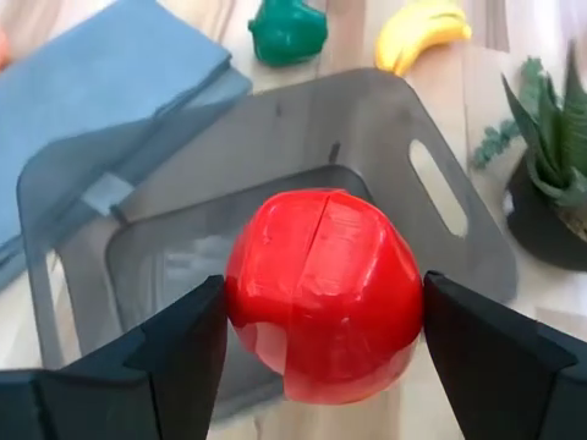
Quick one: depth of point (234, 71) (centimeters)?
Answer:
About 29.8 cm from the camera.
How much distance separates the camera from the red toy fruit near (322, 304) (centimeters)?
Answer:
It's 8.2 cm away.
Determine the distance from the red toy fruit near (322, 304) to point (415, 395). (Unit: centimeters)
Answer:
About 17.9 cm.
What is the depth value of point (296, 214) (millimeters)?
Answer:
I'd say 90 mm.
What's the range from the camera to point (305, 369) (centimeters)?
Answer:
8.8 cm from the camera.
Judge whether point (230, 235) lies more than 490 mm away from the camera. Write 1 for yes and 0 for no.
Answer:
0
